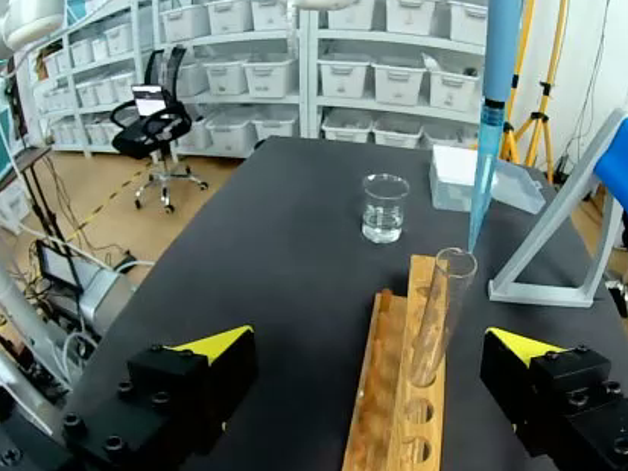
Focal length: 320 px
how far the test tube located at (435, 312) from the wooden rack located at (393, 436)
0.10 m.
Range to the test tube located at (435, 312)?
0.16 m.
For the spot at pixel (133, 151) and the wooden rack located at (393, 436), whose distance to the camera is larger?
The spot at pixel (133, 151).
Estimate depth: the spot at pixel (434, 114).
1.68 m.
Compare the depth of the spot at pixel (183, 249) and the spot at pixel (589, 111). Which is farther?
The spot at pixel (589, 111).
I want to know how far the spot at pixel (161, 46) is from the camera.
1.86 m.
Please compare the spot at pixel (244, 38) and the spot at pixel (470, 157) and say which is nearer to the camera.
The spot at pixel (470, 157).
